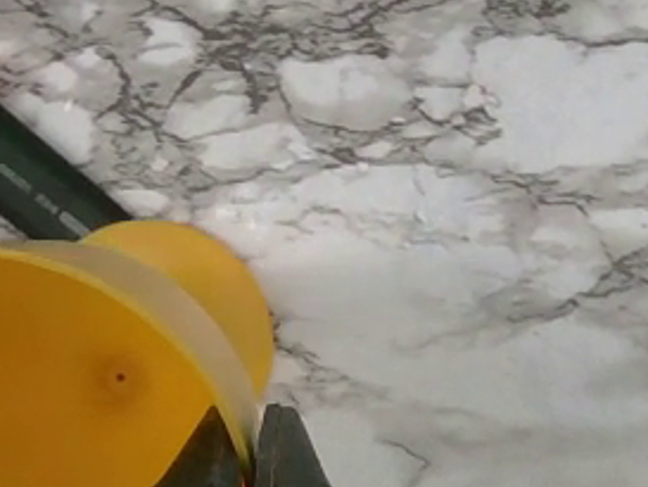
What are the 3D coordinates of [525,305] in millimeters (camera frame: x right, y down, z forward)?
(61, 19, 286)

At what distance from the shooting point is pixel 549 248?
0.937ft

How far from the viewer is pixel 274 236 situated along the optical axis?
29.1cm

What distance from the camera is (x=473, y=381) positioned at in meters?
0.29

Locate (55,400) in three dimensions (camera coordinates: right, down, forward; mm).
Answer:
(-55, 32, 188)

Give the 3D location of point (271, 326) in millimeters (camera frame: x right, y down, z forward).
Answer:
(-16, 26, 289)

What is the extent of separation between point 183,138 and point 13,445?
0.445ft

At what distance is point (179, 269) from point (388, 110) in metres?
0.08

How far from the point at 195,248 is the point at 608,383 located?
0.13 m

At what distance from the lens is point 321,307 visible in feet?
0.95

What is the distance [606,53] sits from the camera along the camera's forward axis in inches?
11.25

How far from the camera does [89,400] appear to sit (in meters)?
0.19

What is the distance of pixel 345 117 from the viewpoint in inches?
11.45

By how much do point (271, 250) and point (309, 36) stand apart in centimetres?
6.7

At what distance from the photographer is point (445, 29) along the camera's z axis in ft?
0.95

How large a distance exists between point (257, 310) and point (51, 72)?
0.331 feet

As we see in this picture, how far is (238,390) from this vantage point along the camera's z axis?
142 mm
